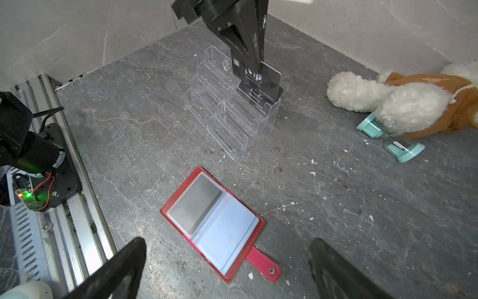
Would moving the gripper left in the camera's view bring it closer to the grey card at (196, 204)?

yes

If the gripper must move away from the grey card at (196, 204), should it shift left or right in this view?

right

